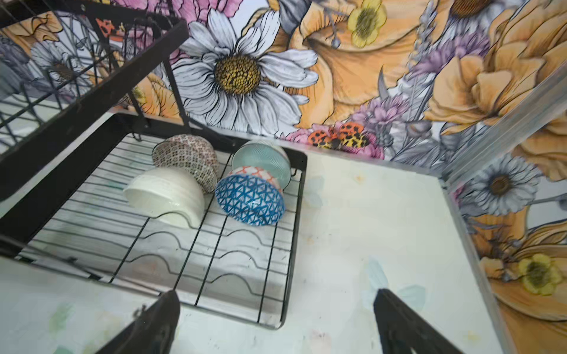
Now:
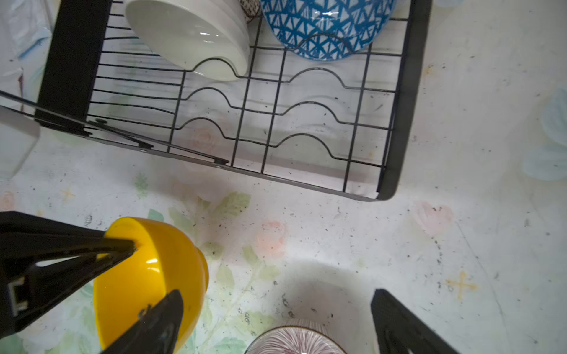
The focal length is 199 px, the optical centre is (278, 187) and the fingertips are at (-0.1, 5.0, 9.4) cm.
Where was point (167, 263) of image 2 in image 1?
out of view
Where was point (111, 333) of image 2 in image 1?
out of view
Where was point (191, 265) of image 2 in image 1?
out of view
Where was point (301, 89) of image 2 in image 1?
[234, 240]
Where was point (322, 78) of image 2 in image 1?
[249, 235]
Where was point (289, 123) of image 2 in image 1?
[223, 263]
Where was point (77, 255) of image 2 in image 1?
out of view
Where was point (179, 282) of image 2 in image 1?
out of view
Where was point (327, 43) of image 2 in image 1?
[253, 215]
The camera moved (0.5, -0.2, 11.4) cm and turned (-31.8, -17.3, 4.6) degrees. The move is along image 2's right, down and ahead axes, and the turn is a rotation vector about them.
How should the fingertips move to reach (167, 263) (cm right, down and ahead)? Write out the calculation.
Match in image 1: out of view, so can't triangulate
Depth by eye ≈ 13.8 cm
Right of the camera ≈ -7.6 cm
Down from the camera ≈ 4.9 cm
From the fingertips = (right, down, depth) − fingertips = (-7.6, 4.9, 13.8) − (-0.1, 5.0, 9.4) = (-7.5, -0.1, 4.4) cm
If I closed now, would that point be between the fingertips? no
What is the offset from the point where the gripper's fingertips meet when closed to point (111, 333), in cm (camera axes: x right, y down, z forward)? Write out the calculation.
Match in image 1: out of view, so can't triangulate
Depth by eye ≈ 17.6 cm
Right of the camera ≈ -14.8 cm
Down from the camera ≈ 12.1 cm
From the fingertips = (right, down, depth) − fingertips = (-14.8, 12.1, 17.6) − (-0.1, 5.0, 9.4) = (-14.7, 7.1, 8.2) cm
If I closed now, would that point be between the fingertips? no
